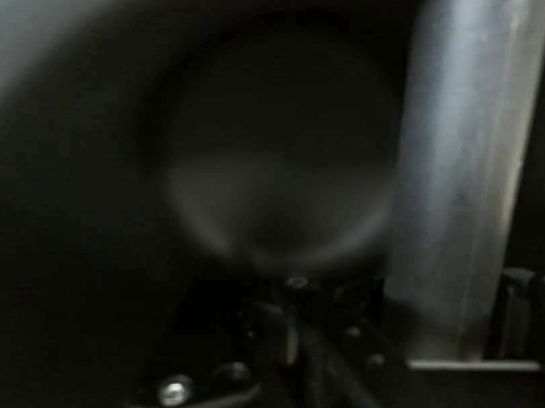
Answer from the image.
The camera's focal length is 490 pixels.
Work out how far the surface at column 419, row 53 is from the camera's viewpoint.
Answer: I'd say 9.3 cm.
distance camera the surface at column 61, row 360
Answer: Close to 13.5 cm.
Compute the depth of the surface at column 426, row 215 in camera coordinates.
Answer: The depth is 9.8 cm.
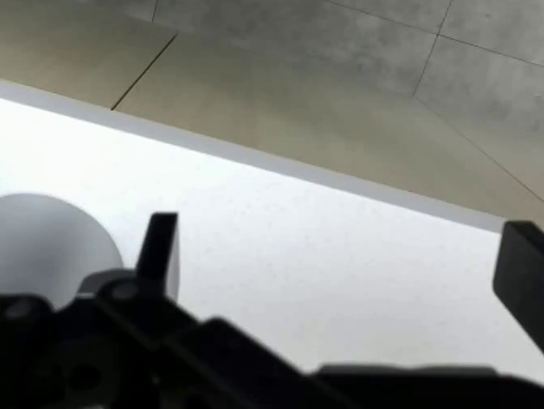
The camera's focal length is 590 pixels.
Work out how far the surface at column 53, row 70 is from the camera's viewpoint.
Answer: I'd say 59.0 cm.
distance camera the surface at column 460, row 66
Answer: Close to 129.7 cm.
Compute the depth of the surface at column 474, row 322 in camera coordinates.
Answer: The depth is 52.4 cm.
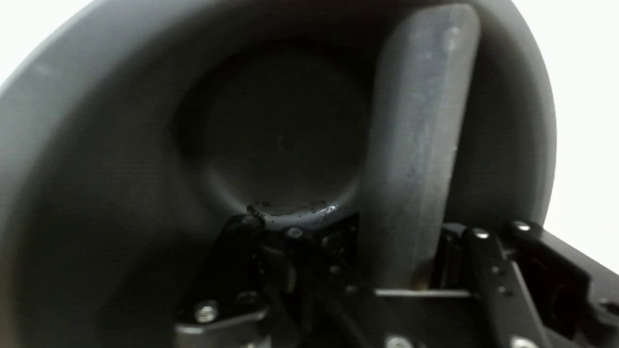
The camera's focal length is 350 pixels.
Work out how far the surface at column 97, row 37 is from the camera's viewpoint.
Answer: I'd say 7.8 cm.
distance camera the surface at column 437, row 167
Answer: Close to 9.9 cm.
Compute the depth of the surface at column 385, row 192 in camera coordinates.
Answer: The depth is 10.5 cm.
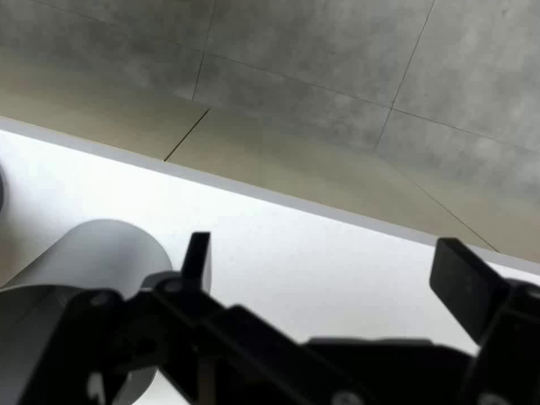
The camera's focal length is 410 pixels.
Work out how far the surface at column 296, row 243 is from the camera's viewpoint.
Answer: I'd say 48.4 cm.
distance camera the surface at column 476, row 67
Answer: Close to 124.9 cm.
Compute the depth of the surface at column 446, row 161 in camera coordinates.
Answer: The depth is 134.5 cm.
